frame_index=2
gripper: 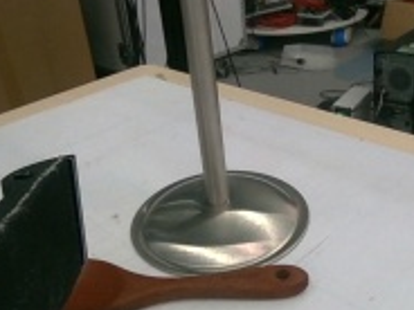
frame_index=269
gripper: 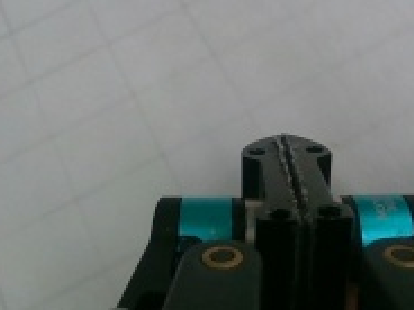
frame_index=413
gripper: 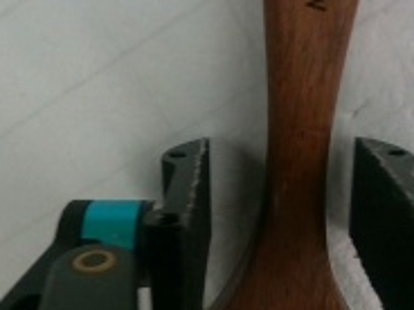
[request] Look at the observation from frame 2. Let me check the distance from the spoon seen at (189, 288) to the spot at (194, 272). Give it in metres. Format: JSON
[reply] {"answer_m": 0.02}
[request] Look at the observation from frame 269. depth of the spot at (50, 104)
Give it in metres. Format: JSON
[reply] {"answer_m": 0.13}
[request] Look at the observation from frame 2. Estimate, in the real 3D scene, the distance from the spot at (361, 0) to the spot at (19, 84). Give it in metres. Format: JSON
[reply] {"answer_m": 2.53}
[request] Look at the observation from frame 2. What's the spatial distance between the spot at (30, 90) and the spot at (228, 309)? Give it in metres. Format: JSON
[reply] {"answer_m": 2.00}
